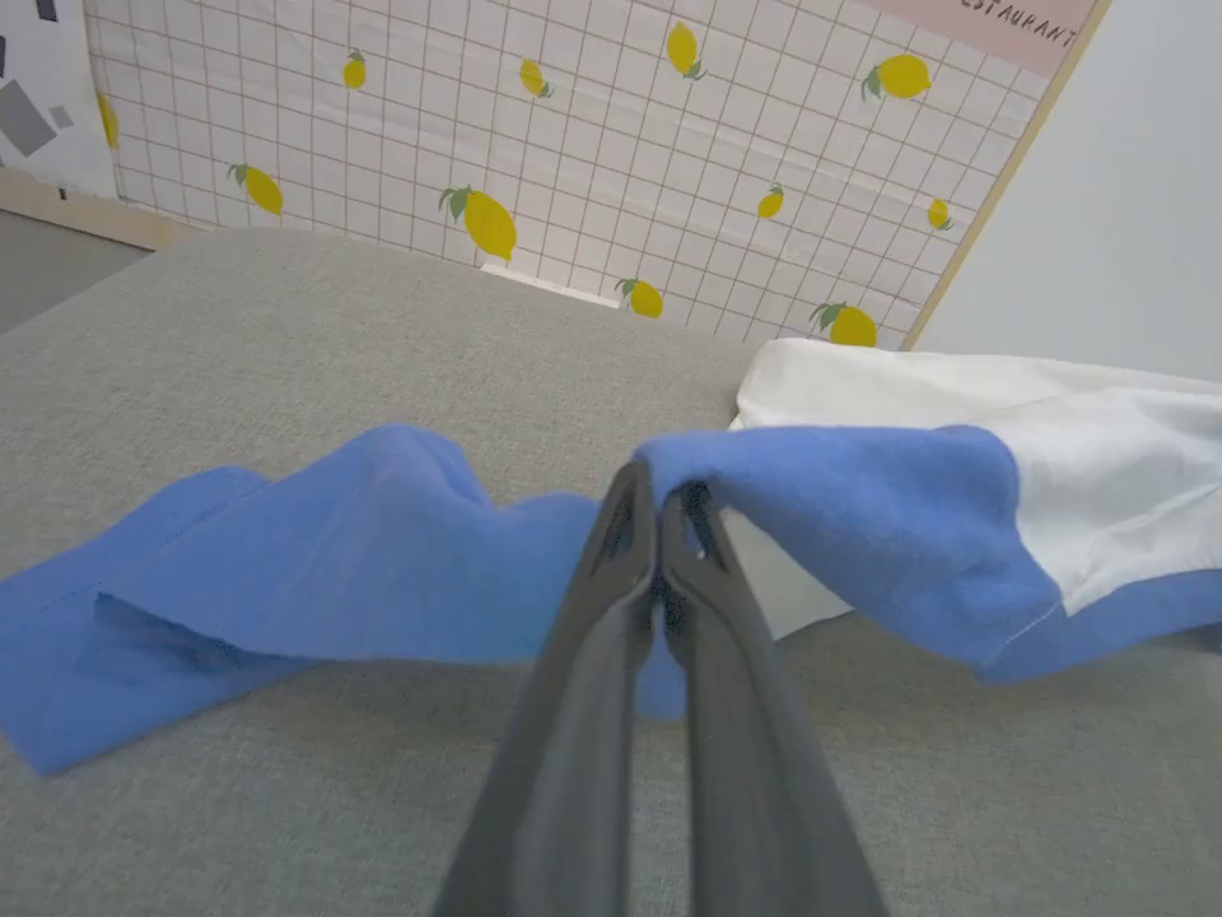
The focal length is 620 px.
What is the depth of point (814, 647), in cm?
24.9
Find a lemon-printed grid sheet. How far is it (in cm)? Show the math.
Position in the image: (718, 161)
Opposite edges: (119, 138), (993, 179)
Span in pixels = √((993 - 119)² + (179 - 138)²) = 875 px
Real span ≈ 125.8 cm
Distance from the camera = focal length × real span / span in pixels = 620 × 125.8 / 875 = 89.1 cm
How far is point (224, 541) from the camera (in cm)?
19.6
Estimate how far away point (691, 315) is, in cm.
99.9
